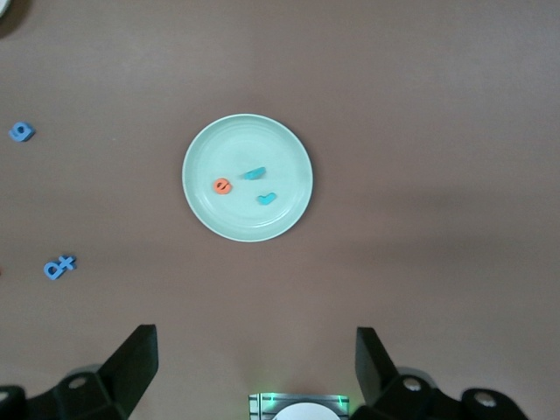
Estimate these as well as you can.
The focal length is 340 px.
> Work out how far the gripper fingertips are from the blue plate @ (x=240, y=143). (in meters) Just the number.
0.39
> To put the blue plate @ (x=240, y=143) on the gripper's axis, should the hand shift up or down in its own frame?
up
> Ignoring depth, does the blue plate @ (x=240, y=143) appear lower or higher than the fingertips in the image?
higher
